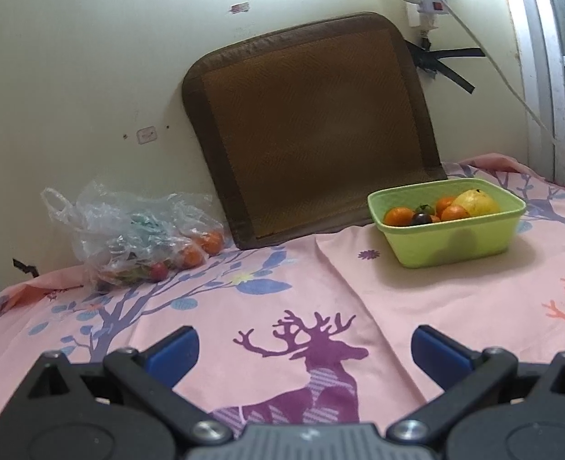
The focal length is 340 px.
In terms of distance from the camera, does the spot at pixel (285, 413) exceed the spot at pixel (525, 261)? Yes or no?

no

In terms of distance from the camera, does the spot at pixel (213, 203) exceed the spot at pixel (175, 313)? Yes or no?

yes

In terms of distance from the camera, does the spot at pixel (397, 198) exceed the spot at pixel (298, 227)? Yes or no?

no

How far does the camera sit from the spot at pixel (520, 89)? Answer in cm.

53.8 centimetres

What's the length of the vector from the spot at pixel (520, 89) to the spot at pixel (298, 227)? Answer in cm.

55.5 centimetres

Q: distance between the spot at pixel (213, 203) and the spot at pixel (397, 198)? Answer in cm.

29.0 centimetres

